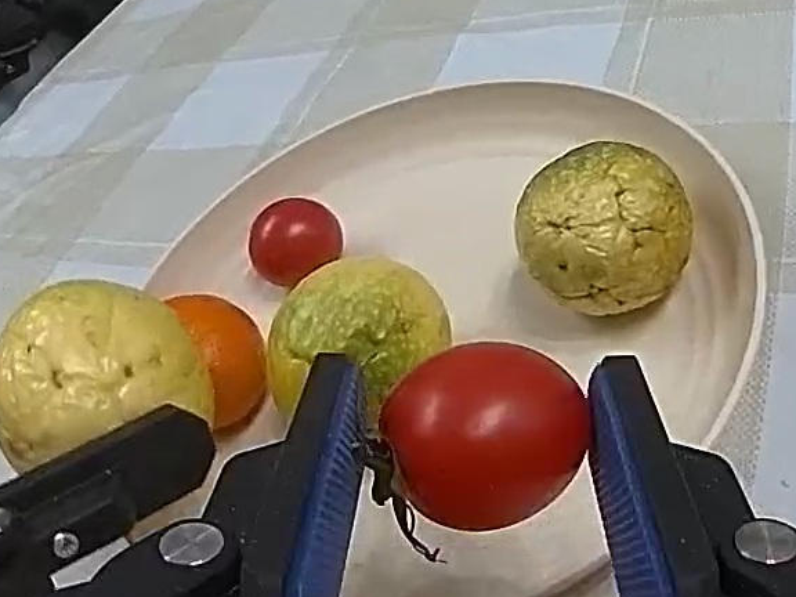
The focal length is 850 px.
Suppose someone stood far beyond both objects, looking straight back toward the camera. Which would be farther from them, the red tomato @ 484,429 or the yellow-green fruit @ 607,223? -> the red tomato
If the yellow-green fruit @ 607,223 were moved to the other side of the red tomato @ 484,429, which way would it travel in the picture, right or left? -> left
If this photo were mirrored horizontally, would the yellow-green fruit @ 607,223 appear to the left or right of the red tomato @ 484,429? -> left
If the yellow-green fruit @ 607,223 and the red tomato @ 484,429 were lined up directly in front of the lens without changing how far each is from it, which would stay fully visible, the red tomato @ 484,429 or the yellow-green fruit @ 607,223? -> the red tomato
